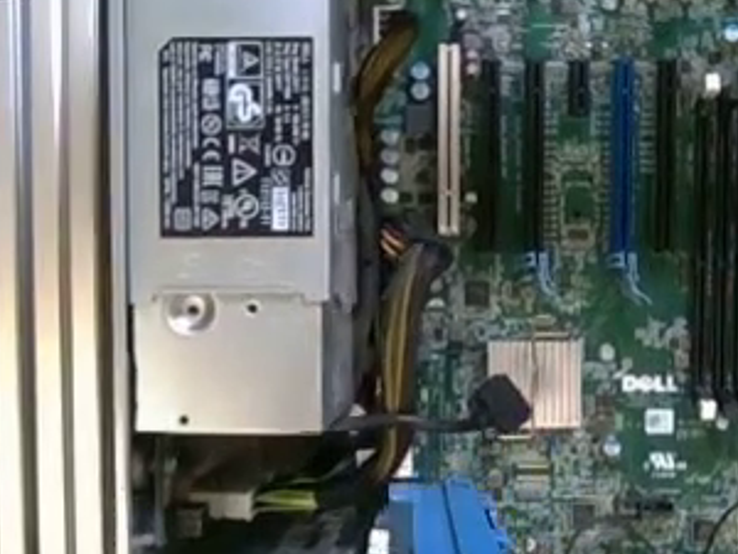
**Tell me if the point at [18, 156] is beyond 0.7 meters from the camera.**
No.

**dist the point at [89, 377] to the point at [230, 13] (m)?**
About 0.236 meters, straight-line.

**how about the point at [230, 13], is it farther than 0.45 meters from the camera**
No.

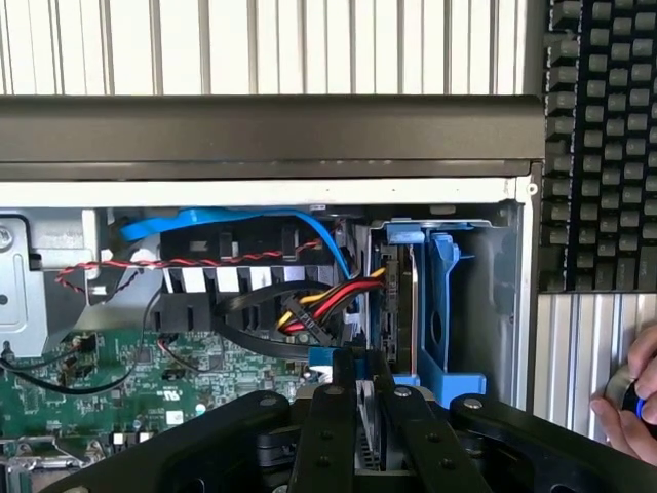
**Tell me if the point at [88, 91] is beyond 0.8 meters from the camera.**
No.

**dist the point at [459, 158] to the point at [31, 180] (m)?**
About 0.182 meters, straight-line.

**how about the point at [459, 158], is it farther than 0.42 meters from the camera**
No.

